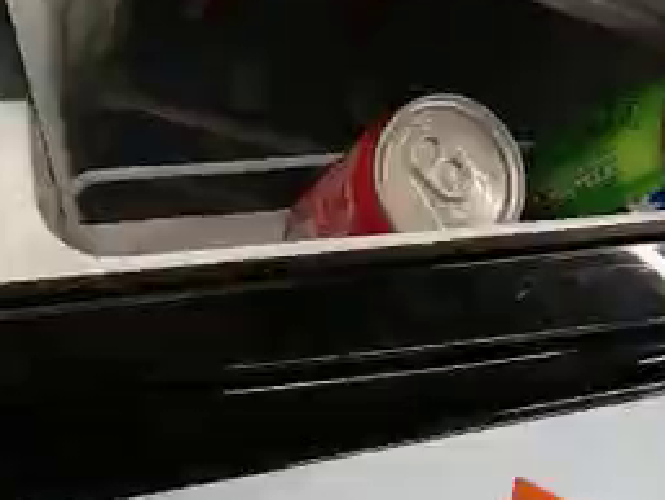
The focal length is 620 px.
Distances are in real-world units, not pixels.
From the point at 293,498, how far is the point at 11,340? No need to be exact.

The direct distance between the point at 293,498 and the point at 11,340 works out to 33 in.

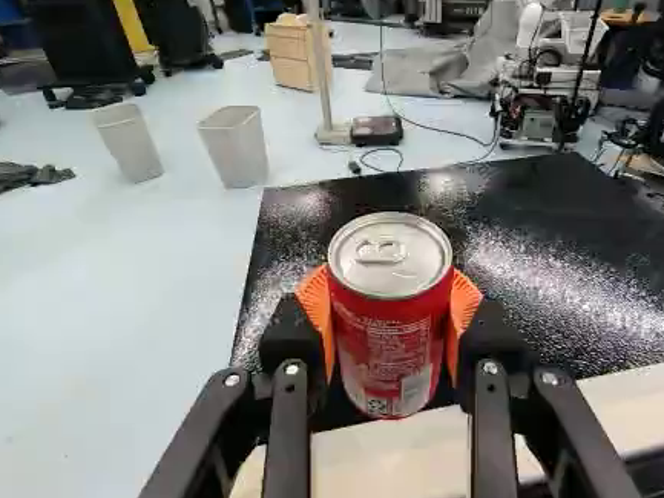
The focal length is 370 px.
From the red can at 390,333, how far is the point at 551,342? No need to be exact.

The direct distance between the red can at 390,333 and the point at 551,342 works out to 8 in.

